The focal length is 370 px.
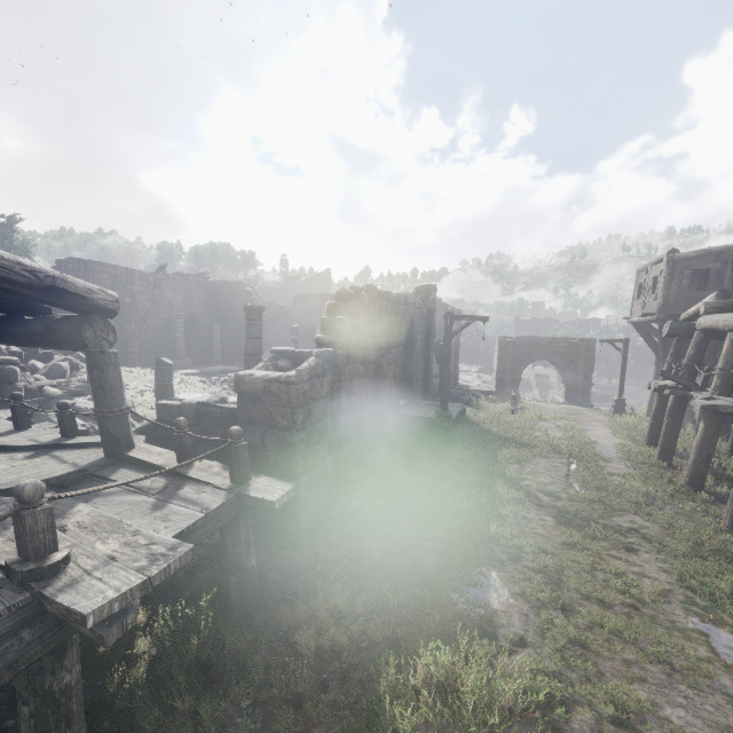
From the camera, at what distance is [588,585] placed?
5.77 meters

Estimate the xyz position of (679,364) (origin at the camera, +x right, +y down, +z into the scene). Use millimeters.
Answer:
(10984, -60, 12852)

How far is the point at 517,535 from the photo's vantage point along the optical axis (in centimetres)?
715

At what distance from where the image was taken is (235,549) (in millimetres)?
5051

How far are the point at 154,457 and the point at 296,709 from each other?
390 cm

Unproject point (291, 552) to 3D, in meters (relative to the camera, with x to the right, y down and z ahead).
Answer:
(-1.37, 3.39, 6.68)

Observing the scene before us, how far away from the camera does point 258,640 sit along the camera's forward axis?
4570 millimetres

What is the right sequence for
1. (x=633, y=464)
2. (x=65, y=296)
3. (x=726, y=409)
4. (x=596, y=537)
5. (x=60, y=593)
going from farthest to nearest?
(x=633, y=464)
(x=726, y=409)
(x=596, y=537)
(x=65, y=296)
(x=60, y=593)

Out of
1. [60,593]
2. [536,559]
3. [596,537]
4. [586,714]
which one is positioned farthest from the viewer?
[596,537]

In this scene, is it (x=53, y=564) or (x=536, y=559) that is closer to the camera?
(x=53, y=564)

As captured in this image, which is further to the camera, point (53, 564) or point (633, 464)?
point (633, 464)

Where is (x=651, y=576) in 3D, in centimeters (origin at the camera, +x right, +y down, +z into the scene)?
(447, 330, 575)

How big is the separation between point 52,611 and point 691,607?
7832 mm

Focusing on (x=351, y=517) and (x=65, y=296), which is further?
(x=351, y=517)

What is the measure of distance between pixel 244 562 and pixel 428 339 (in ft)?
53.0

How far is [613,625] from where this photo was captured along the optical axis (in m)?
4.98

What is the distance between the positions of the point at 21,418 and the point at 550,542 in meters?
10.6

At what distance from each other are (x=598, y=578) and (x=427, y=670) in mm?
3627

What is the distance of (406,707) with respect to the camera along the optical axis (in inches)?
151

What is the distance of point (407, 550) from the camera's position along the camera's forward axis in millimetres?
6852

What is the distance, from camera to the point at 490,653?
4.48 meters

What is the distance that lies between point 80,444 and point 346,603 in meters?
5.29

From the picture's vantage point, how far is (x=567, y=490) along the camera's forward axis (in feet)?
30.8
